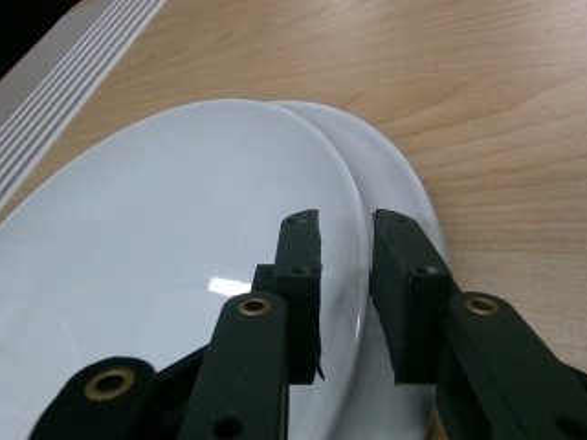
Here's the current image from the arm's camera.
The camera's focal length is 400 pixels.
Prompt: Where along the depth axis is point (228, 147), counting from the camera? Tell me briefly.
Response: 184 millimeters, roughly.

Prompt: Where along the depth axis is point (254, 299), counting from the camera? Tell me briefly.
Response: 71 millimeters, roughly.

Prompt: Where along the depth axis is point (507, 277), counting from the camera? Tell me briefly.
Response: 119 millimeters, roughly.

Prompt: Where along the depth axis is point (481, 279), counting from the camera? Tell me briefly.
Response: 123 millimeters, roughly.

Prompt: Where along the depth axis is point (360, 407), counting from the camera? Tell me briefly.
Response: 82 millimeters, roughly.

Prompt: Where along the depth axis is point (230, 46), counting from the camera? Tell me briefly.
Response: 305 millimeters, roughly.

Prompt: Can you estimate how far point (481, 279) is from point (575, 99)? Tell me briefly.
Response: About 80 millimeters apart.

